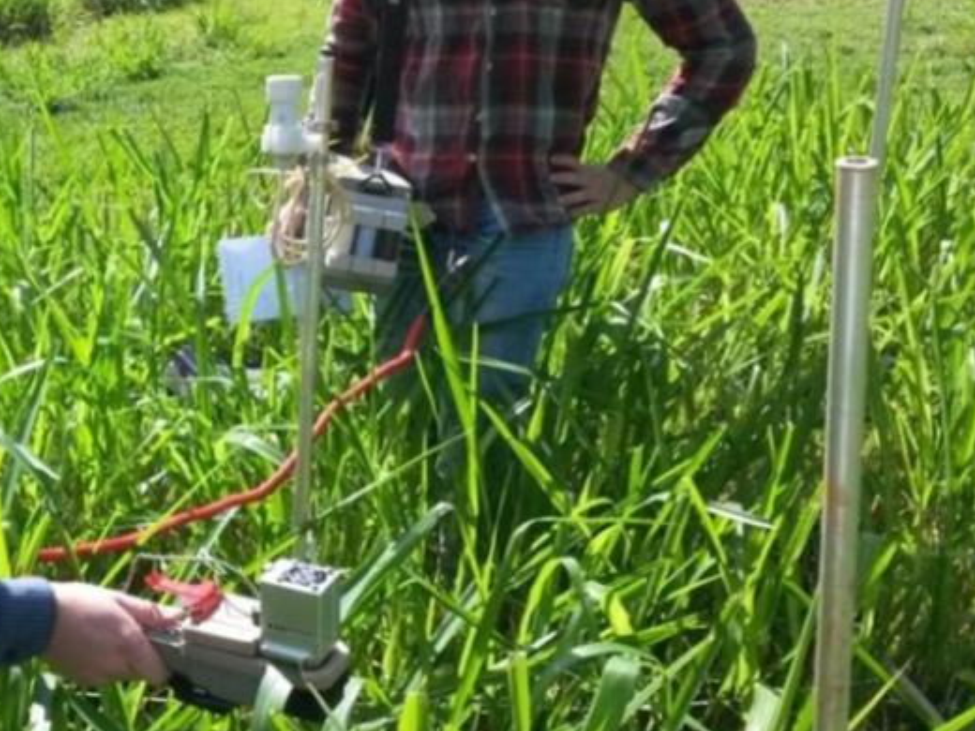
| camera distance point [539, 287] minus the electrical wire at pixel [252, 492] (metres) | 1.02 |
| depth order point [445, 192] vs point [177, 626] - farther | point [445, 192] |
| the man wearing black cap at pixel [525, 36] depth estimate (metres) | 4.58 |
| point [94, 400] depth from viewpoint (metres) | 4.37 |
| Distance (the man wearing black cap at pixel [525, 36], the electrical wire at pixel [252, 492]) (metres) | 1.24 |
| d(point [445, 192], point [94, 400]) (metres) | 0.79 |
